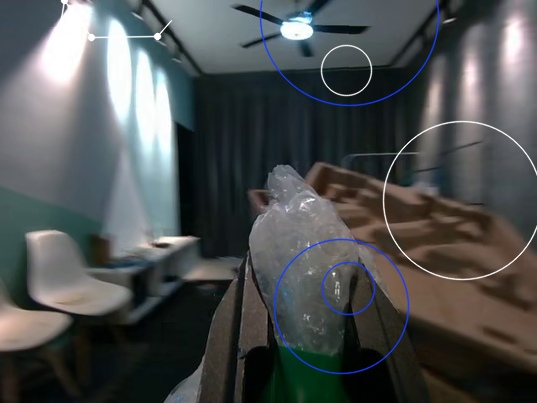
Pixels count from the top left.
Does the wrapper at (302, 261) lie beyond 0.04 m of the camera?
yes
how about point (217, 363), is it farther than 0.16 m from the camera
no
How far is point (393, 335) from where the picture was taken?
Point (393, 335) sits about 0.07 m away.
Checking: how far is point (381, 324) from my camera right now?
0.07 m, roughly.
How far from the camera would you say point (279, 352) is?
It's 0.07 m away.
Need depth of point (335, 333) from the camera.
Looks like 0.07 m.
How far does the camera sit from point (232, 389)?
It's about 0.06 m away.
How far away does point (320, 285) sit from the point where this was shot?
Its depth is about 0.07 m.
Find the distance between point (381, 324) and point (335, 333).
0.01 m
